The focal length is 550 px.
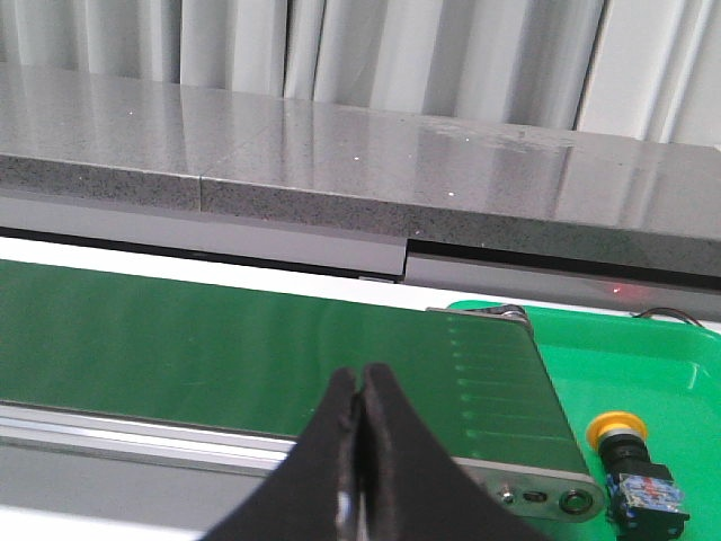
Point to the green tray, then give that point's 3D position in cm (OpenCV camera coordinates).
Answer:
(676, 372), at (28.4, 10.2, 49.8)

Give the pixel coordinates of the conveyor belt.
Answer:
[258, 349]

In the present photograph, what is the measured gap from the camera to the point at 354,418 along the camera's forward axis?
9.0 centimetres

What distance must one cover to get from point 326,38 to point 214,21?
224mm

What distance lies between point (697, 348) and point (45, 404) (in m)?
0.516

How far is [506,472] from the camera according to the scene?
27.2 centimetres

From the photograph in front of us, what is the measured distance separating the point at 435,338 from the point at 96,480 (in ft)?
0.708

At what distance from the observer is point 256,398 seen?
0.988ft

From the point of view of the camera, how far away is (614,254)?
570 millimetres

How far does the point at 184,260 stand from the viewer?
607 millimetres

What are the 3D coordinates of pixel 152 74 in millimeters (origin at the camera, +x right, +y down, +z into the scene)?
(-407, -364, 1114)

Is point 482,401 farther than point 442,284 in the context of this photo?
No

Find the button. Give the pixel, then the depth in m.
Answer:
(633, 464), 0.342 m

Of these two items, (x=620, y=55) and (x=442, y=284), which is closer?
(x=442, y=284)

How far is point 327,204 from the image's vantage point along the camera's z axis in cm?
57.1

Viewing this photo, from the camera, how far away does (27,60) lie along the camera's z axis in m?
1.123

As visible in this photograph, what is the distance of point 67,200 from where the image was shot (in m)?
0.600

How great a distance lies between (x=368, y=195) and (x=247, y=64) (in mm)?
635

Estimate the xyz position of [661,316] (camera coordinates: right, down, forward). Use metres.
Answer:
(0.320, 0.062, 0.588)

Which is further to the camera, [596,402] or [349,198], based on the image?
[349,198]
